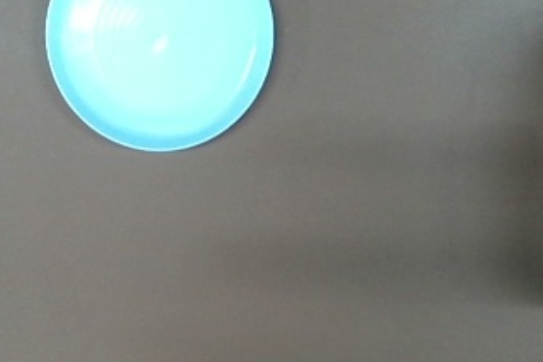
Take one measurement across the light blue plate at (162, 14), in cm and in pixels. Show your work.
Physical size ≈ 18.6 cm
Edge pixels: (46, 33), (272, 33)
Size in pixels = 272 − 46 = 226 px
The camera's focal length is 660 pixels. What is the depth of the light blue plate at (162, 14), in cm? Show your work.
Depth = focal length × physical size / size in pixels = 660 × 18.6 / 226 = 54.3 cm
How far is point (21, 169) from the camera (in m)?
0.581
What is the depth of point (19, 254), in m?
0.597
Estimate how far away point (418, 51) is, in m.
0.550
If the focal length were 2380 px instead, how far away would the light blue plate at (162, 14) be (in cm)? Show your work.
Depth = focal length × physical size / size in pixels = 2380 × 18.6 / 226 = 195.9 cm
